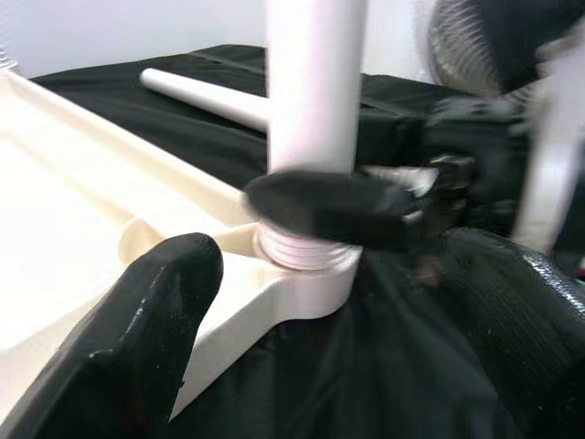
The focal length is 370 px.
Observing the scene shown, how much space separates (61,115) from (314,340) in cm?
30.5

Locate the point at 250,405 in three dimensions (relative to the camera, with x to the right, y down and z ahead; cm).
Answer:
(-1.9, 7.7, 15.2)

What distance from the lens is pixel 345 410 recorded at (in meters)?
0.152

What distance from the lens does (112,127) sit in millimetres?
293

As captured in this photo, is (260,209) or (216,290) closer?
(216,290)

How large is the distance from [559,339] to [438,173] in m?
0.080

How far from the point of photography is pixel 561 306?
0.061m

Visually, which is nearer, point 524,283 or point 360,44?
point 524,283

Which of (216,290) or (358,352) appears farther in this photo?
(358,352)

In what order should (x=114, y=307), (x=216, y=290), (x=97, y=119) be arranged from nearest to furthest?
(x=114, y=307)
(x=216, y=290)
(x=97, y=119)

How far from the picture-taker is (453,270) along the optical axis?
88mm

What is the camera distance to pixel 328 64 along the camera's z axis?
0.124 metres

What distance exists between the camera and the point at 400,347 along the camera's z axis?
0.175 m

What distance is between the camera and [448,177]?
0.131m

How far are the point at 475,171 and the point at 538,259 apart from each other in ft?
0.219

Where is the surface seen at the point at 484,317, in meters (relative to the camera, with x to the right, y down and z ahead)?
(0.040, 0.021, 0.078)

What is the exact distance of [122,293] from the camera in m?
0.067

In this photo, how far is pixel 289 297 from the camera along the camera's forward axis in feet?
0.570

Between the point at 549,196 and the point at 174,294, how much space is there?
0.112 metres

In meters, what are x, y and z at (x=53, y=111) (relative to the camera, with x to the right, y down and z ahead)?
(-0.222, -0.098, 0.336)

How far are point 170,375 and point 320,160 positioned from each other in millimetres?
91

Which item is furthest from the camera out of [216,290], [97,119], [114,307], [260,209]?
[97,119]
